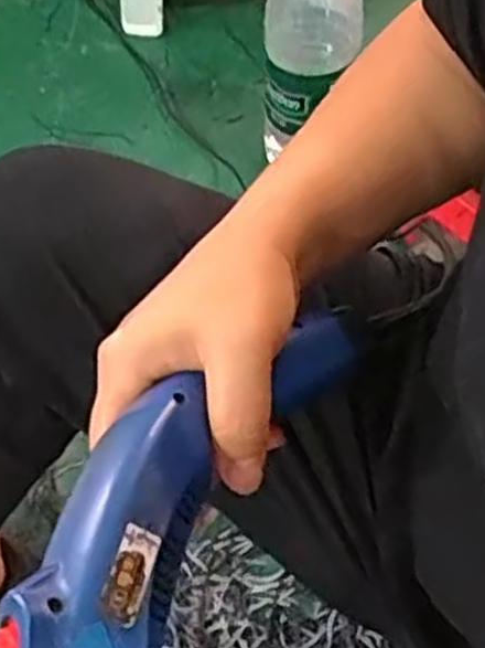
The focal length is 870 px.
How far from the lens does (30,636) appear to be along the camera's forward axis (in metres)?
0.265

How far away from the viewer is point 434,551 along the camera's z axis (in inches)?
13.74

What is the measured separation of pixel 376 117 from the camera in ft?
1.268

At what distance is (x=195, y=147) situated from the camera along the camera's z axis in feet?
3.444

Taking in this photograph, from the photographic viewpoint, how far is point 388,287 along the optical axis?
0.520 m

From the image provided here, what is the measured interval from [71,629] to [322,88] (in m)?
0.710

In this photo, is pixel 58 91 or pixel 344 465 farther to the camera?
pixel 58 91

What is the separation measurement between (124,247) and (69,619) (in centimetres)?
28.5

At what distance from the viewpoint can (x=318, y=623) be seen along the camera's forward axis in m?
0.771

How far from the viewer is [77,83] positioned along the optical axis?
1.111 m

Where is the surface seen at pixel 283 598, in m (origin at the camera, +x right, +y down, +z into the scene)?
(0.036, 0.243, 0.782)

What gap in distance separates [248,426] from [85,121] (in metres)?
0.842

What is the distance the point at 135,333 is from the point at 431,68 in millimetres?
184

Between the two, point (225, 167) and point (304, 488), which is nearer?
point (304, 488)

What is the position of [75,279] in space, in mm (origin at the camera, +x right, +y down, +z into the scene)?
(-102, -27, 528)

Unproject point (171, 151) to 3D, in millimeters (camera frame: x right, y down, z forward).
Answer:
(-87, -210, 1051)

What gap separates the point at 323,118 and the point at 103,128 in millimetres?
726

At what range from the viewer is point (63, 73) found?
1.130 meters

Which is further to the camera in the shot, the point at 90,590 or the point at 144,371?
the point at 144,371

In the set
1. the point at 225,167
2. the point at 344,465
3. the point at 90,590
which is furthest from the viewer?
the point at 225,167

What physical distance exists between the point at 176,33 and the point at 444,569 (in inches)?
38.05

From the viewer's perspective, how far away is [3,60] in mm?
1154

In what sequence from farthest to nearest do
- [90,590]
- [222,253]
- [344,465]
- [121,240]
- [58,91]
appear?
[58,91], [121,240], [344,465], [222,253], [90,590]
